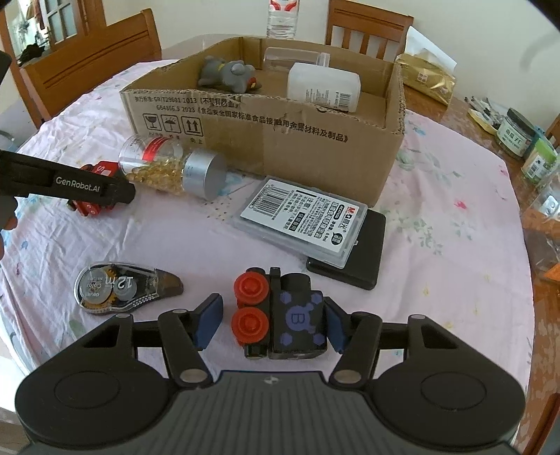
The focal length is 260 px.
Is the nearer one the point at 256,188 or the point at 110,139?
the point at 256,188

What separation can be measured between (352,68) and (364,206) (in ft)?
0.87

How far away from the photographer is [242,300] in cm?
13.0

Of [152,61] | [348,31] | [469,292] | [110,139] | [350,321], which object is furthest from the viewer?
[348,31]

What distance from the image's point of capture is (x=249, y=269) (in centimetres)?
17.1

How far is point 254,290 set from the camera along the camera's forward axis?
5.29 inches

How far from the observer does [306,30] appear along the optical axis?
0.97 m

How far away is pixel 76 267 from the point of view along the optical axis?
0.17 metres

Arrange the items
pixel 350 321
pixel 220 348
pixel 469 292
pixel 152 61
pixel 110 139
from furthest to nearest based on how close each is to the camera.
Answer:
pixel 152 61, pixel 110 139, pixel 469 292, pixel 220 348, pixel 350 321

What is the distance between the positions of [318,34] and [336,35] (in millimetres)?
109

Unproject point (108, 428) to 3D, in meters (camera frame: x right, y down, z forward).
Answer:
(-0.032, 0.037, 0.033)

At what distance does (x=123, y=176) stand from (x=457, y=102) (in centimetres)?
64.1

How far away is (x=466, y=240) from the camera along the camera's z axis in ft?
0.65

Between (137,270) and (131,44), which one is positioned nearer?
(137,270)

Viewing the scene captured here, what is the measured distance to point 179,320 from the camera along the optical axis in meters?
0.09

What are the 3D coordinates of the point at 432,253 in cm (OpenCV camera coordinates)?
(13.5, 1.2, 18.9)

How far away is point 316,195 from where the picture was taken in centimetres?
19.5

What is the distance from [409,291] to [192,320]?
15.2 centimetres

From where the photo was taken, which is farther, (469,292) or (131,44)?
(131,44)

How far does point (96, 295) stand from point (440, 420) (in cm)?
19.4

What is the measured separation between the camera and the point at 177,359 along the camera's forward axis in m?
0.06

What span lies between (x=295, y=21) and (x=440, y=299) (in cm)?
56.2

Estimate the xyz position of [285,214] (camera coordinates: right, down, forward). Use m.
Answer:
(0.010, -0.019, 0.187)
